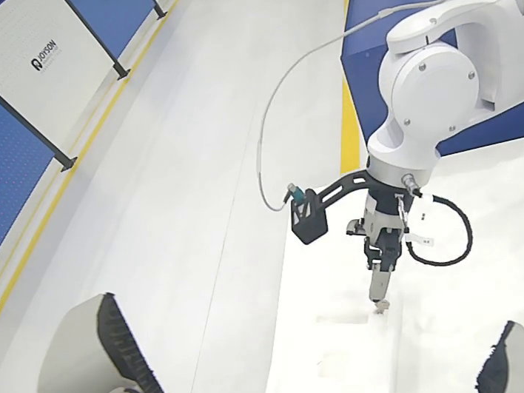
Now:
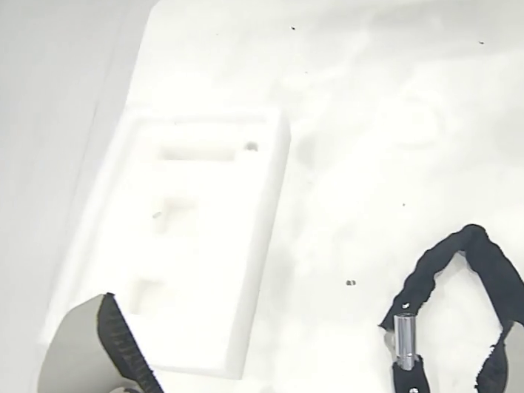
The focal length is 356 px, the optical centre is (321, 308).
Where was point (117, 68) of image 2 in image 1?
[239, 211]
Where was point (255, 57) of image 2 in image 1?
hidden
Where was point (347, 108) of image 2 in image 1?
[442, 276]
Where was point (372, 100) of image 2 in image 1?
[460, 268]
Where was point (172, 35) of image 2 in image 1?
hidden
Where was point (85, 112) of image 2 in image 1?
[217, 247]
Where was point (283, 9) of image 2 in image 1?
hidden
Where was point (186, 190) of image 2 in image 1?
[338, 345]
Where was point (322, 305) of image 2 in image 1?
out of view
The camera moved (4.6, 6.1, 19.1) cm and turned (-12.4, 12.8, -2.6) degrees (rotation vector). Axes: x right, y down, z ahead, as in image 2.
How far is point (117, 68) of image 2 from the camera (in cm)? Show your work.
Same point in image 1: (239, 211)
Lens distortion: too large to triangulate
Estimated depth ≈ 138.6 cm
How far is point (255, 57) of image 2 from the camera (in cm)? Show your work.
Same point in image 1: hidden, so can't triangulate
Estimated depth ≈ 47.8 cm
